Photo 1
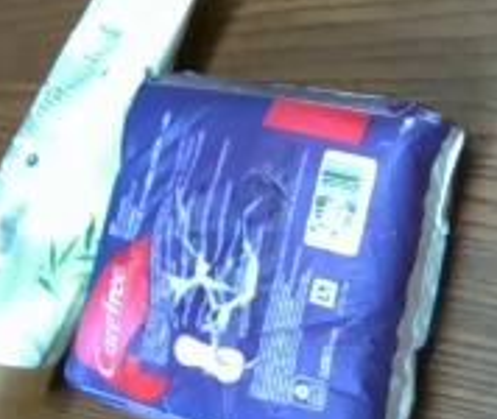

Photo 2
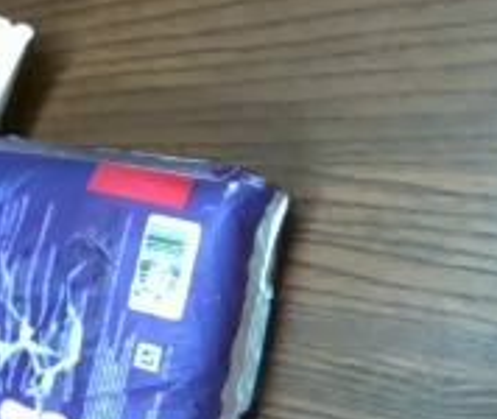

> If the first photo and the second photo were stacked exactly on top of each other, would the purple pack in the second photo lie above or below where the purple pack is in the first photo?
below
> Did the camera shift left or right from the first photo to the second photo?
right
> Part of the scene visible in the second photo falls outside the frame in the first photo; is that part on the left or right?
right
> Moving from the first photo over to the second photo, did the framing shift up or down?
up
